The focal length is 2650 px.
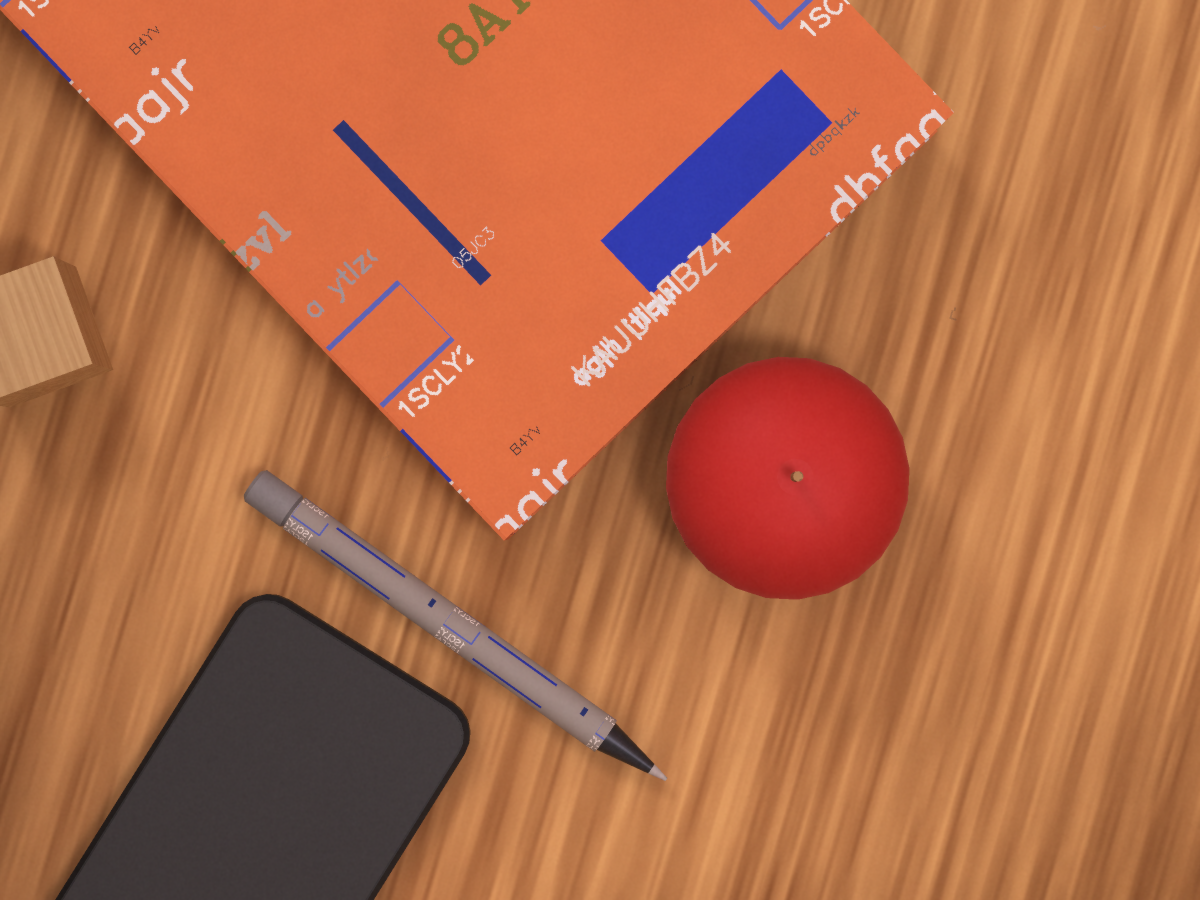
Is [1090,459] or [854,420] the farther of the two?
[1090,459]

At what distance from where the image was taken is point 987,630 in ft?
2.37

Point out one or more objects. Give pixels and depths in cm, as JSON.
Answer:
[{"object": "pen", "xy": [444, 620], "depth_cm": 71.1}]

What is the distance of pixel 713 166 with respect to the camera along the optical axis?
0.69m

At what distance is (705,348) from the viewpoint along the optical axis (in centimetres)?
68.8

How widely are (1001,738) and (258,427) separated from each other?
21.9 cm

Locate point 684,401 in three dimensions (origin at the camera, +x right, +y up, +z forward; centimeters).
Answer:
(2.3, 1.3, 72.3)

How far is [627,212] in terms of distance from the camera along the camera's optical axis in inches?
27.13

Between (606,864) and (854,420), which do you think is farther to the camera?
(606,864)

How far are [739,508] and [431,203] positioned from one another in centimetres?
11.4

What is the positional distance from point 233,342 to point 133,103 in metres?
0.07

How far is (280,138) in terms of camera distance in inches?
27.15

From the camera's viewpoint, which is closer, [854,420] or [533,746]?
[854,420]

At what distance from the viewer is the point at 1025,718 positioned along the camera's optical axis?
0.72 m

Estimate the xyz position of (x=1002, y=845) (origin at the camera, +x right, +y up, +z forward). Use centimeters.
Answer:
(10.9, -10.7, 72.0)

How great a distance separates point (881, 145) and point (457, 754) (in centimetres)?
19.7

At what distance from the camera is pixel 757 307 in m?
0.72

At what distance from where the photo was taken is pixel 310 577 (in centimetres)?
72.2
